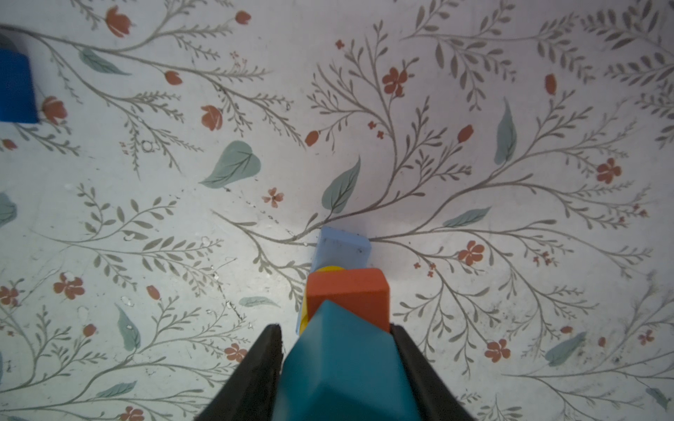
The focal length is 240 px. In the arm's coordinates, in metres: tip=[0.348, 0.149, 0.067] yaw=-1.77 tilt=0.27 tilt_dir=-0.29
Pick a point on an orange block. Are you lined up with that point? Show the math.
Orange block: at (356, 288)
Where the gripper would land: (330, 273)
Error right in the picture: about 0.008 m
Error up in the picture: about 0.025 m, ignoring height (the point only appears below the landing spot because of the viewpoint)
Picture right, in the arm's axes = (cos(yaw), sin(yaw)) = (cos(-1.77), sin(-1.77)) = (-0.198, -0.980)
Picture up, in the arm's axes = (-sin(yaw), cos(yaw)) = (0.980, -0.198)
Move = error right * picture right + error up * picture up = 0.008 * (-0.198, -0.980) + 0.025 * (0.980, -0.198) = (0.023, -0.013) m
Target = tip + move = (0.348, 0.149) + (0.023, -0.013) = (0.371, 0.136) m
Length of the move = sqrt(0.023^2 + (-0.013)^2) = 0.026 m
Lined up (within 0.02 m)? 0.026 >= 0.02, so no
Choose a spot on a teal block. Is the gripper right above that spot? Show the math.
Teal block: at (342, 380)
Where the gripper would land: (330, 273)
Error right in the picture: about 0.001 m
Error up in the picture: about 0.020 m, ignoring height (the point only appears below the landing spot because of the viewpoint)
Picture right, in the arm's axes = (cos(yaw), sin(yaw)) = (cos(-1.77), sin(-1.77)) = (-0.198, -0.980)
Picture up, in the arm's axes = (-sin(yaw), cos(yaw)) = (0.980, -0.198)
Move = error right * picture right + error up * picture up = 0.001 * (-0.198, -0.980) + 0.020 * (0.980, -0.198) = (0.019, -0.005) m
Target = tip + move = (0.348, 0.149) + (0.019, -0.005) = (0.367, 0.144) m
Length of the move = sqrt(0.019^2 + (-0.005)^2) = 0.01965 m
Lined up (within 0.02 m)? 0.01965 < 0.02, so yes
